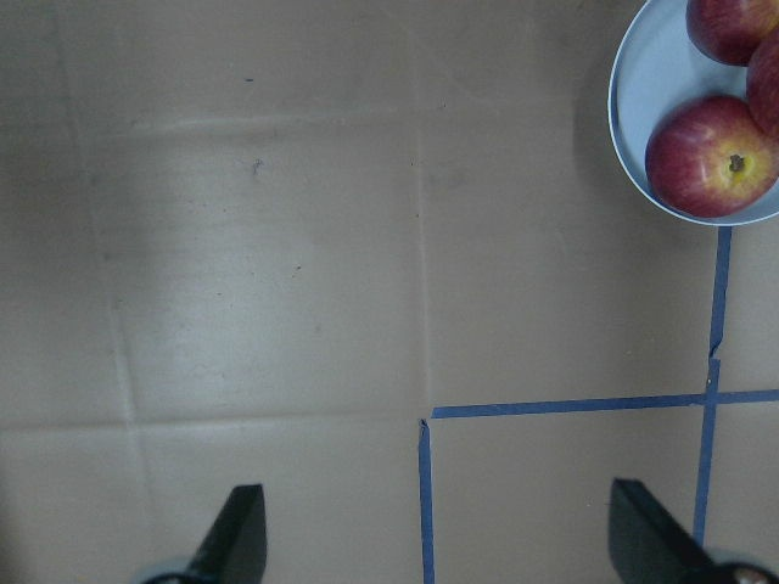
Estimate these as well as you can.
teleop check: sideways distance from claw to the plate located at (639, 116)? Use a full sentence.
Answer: To be in line with the plate located at (639, 116), the fingertips should slide 16.6 centimetres to the right.
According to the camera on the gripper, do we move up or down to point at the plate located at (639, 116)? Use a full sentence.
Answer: To line up on the plate located at (639, 116), the camera view shows the gripper should go up.
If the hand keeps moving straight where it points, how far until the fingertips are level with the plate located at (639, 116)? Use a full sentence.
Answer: The remaining forward travel before the fingers are even with the plate located at (639, 116) is 26.2 centimetres.
